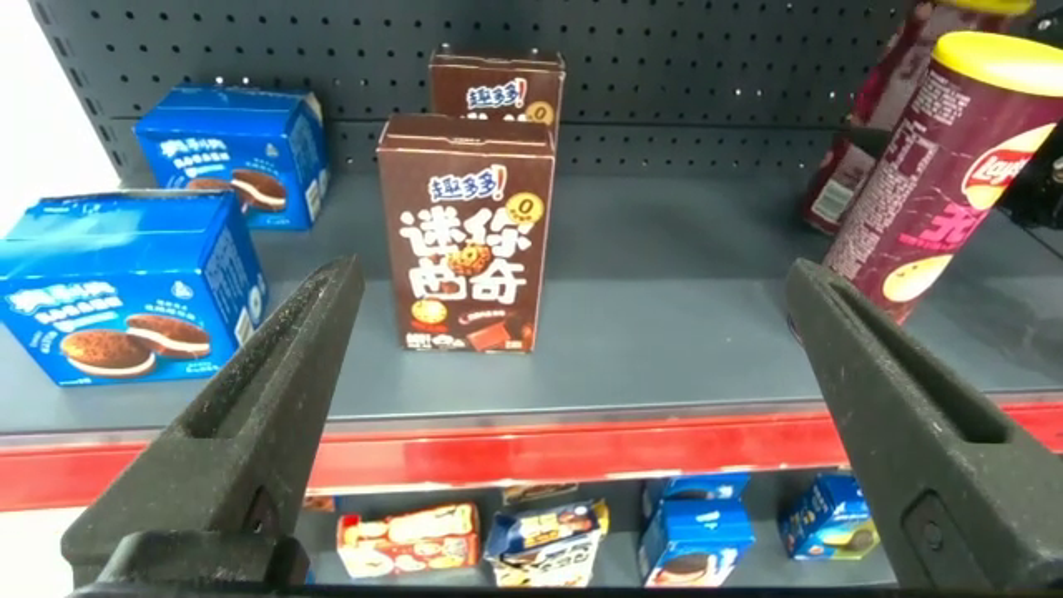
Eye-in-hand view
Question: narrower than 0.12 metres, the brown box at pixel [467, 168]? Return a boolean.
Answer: true

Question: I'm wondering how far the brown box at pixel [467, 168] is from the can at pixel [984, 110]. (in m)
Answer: approximately 0.265 metres

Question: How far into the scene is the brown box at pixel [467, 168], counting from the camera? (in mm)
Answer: approximately 280 millimetres

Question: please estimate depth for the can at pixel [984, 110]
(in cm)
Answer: approximately 27.3 centimetres

